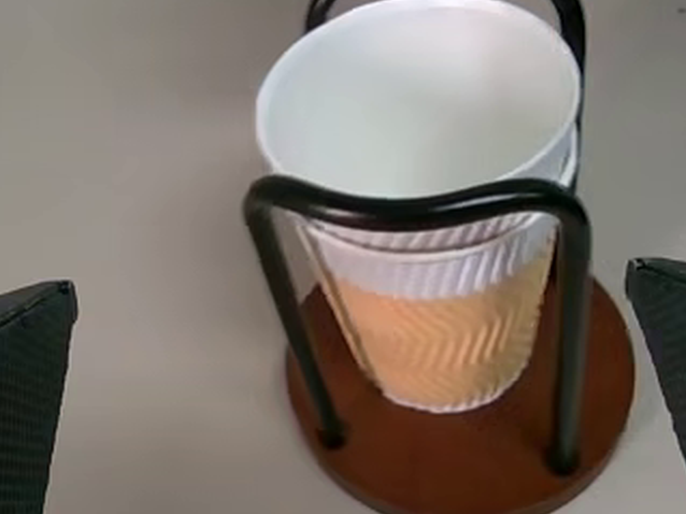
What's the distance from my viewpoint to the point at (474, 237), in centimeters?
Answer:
17.2 cm
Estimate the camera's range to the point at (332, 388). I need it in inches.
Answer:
10.1 in
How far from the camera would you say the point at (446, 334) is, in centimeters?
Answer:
20.6 cm
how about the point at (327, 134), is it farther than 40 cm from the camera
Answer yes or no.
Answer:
no
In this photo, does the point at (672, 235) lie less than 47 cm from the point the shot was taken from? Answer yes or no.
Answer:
yes
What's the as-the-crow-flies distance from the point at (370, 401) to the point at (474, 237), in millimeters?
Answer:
94 mm
